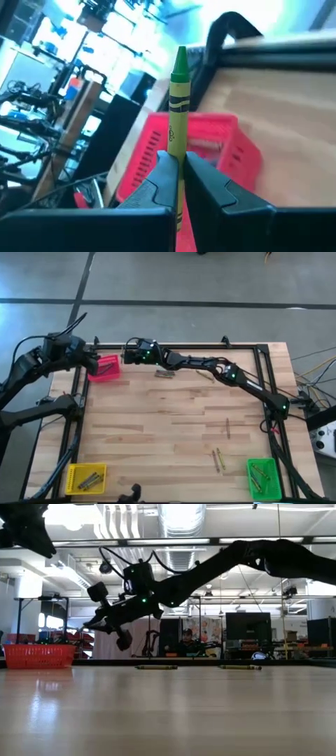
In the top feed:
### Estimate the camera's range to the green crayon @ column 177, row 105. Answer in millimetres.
Roughly 93 mm from the viewpoint.

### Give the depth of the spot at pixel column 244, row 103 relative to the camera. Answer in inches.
I'd say 9.7 in.

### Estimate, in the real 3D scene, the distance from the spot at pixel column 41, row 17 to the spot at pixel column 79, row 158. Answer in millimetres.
It comes to 3040 mm.

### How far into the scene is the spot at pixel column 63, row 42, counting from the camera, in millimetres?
Maybe 3439 mm.

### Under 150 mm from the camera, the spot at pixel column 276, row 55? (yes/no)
No.

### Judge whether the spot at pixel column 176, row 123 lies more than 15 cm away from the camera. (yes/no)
No.

